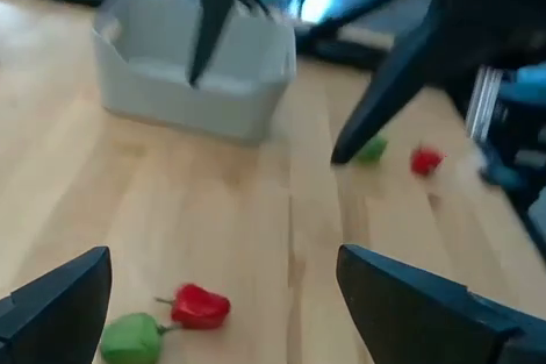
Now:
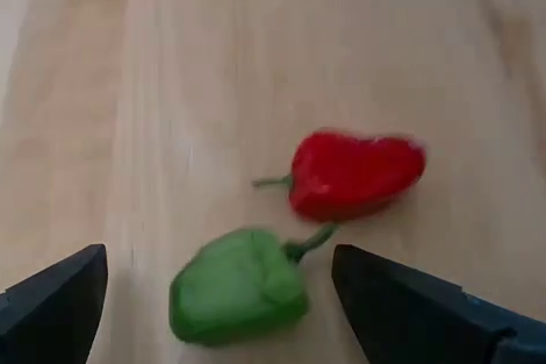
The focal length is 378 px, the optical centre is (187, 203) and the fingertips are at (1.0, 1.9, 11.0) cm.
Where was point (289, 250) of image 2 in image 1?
[159, 328]
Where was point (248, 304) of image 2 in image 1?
[134, 343]
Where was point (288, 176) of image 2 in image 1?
[173, 300]
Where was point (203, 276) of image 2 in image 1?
[119, 326]
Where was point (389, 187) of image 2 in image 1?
[211, 315]
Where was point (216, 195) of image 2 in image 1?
[137, 299]
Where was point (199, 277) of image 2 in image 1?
[117, 327]
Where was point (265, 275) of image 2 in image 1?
[144, 333]
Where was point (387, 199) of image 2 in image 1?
[210, 322]
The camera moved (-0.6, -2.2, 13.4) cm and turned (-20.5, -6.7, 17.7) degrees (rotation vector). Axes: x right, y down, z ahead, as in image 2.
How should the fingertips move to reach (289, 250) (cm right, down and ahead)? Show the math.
Match in image 1: (159, 328)
Lens distortion: small
Without the rotation = (159, 328) rotated by (20.5, 6.7, -17.7) degrees = (220, 186)
Shift in x = 220 - 289 = -69 px
Pixels from centre = 220 - 187 = 33 px
Depth = (focal length × move right - pixels from centre × move ahead) / shift = (378 × (-0.6) - 33 × 13.4) / (-69) = (-226.8 - 442.2) / (-69) = -669 / (-69) = 9.7 cm
Right of the camera = (x - centre x) × depth / focal length = (289 - 187) × 9.7 / 378 = 2.6 cm
Down from the camera = (y - centre y) × depth / focal length = (250 - 203) × 9.7 / 378 = 1.2 cm
Offset = (right, down, depth) - fingertips = (2.6, 1.2, 9.7) - (1.0, 1.9, 11.0) = (1.6, -0.7, -1.3) cm
Would the fingertips close on that exact spot? maybe
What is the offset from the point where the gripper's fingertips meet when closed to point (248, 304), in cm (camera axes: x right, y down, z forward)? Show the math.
Match in image 1: (134, 343)
Lens distortion: small
Without the rotation = (134, 343) rotated by (20.5, 6.7, -17.7) degrees = (202, 205)
Shift in y = 205 - 304 = -99 px
Pixels from centre = 205 - 203 = 2 px
Depth = (focal length × move down - pixels from centre × move ahead) / shift = (378 × (-2.2) - 2 × 13.4) / (-99) = (-831.6 - 26.8) / (-99) = -858.4 / (-99) = 8.7 cm
Right of the camera = (x - centre x) × depth / focal length = (248 - 187) × 8.7 / 378 = 1.4 cm
Down from the camera = (y - centre y) × depth / focal length = (304 - 203) × 8.7 / 378 = 2.3 cm
Offset = (right, down, depth) - fingertips = (1.4, 2.3, 8.7) - (1.0, 1.9, 11.0) = (0.4, 0.4, -2.3) cm
Would the fingertips close on that exact spot? yes
